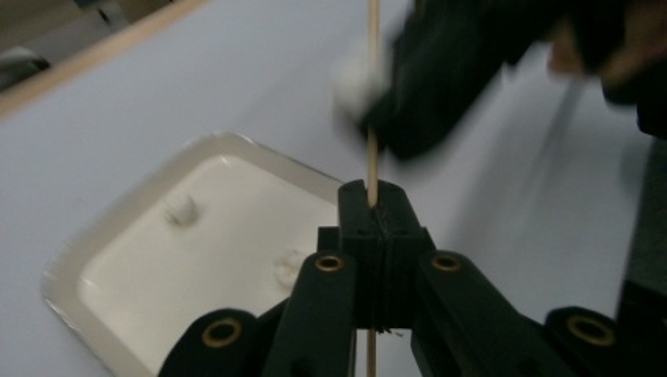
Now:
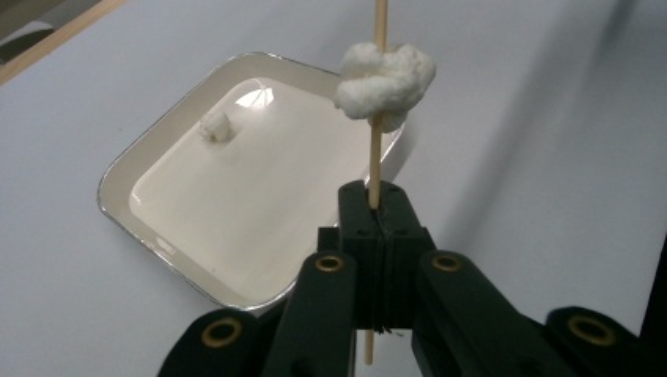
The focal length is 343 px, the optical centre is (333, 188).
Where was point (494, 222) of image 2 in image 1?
hidden
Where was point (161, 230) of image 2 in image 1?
[108, 319]
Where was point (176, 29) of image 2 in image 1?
[153, 95]
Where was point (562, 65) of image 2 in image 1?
[512, 165]
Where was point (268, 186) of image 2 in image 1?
[223, 275]
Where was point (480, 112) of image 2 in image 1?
[435, 208]
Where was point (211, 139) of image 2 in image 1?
[173, 221]
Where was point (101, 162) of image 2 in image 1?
[56, 235]
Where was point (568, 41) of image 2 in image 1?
[518, 141]
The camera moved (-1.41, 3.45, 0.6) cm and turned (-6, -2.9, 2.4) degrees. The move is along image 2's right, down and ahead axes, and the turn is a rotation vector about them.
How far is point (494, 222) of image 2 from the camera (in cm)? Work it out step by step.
In image 1: hidden, so can't triangulate
Depth ≈ 17.1 cm
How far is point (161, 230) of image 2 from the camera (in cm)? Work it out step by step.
In image 1: (108, 319)
Lens distortion: small
With the camera's turn undone = (108, 319) rotated by (6, 2.9, -2.4) degrees = (144, 284)
Parallax in y = 284 − 230 = 54 px
Pixels from centre = 284 − 188 = 96 px
Depth = (focal length × move down − pixels from centre × move ahead) / parallax = (343 × 3.45 − 96 × 0.6) / 54 = (1183.35 − 57.6) / 54 = 1125.75 / 54 = 20.8 cm
